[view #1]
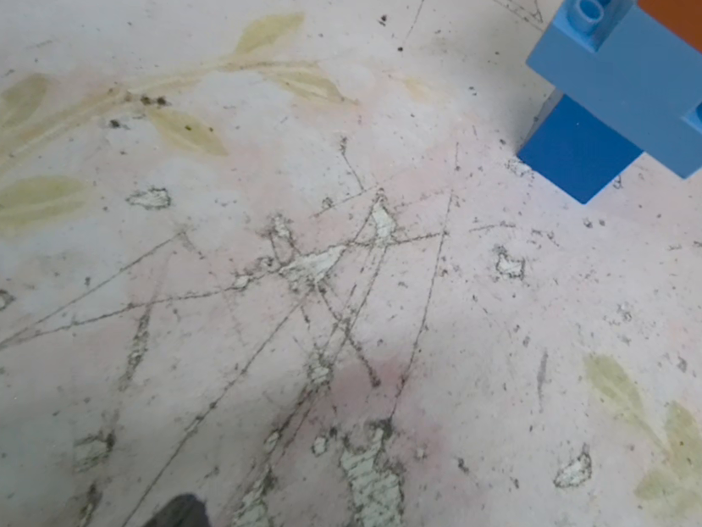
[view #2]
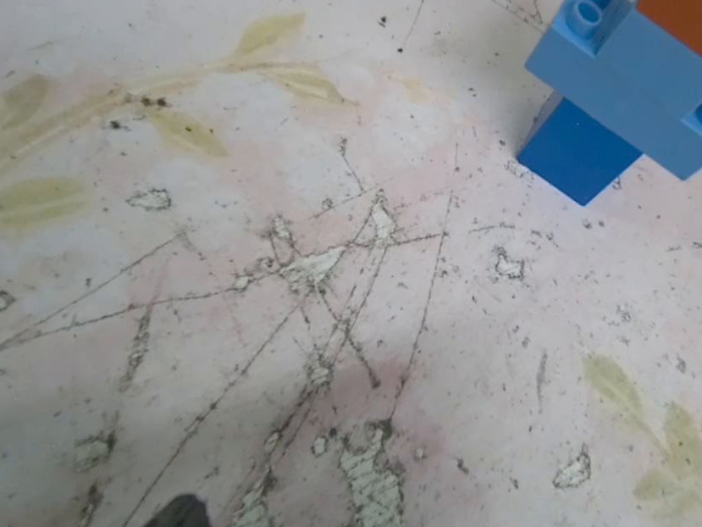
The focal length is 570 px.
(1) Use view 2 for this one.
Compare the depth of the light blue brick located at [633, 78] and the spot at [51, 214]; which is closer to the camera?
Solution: The light blue brick located at [633, 78].
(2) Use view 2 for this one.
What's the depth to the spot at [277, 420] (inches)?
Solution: 6.4 inches.
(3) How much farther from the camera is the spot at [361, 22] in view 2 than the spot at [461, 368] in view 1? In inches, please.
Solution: 1.5 inches.
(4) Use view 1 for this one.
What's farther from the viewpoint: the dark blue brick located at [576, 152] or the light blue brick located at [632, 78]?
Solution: The dark blue brick.
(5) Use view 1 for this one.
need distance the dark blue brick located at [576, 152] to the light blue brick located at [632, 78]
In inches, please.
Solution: 1.6 inches.
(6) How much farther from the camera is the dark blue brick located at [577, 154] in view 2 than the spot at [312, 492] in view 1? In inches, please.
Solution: 1.1 inches.
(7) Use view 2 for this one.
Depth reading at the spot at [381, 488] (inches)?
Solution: 6.3 inches.
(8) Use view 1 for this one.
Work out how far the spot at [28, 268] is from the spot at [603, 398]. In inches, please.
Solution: 6.6 inches.
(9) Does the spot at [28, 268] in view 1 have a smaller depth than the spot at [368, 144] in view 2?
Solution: Yes.
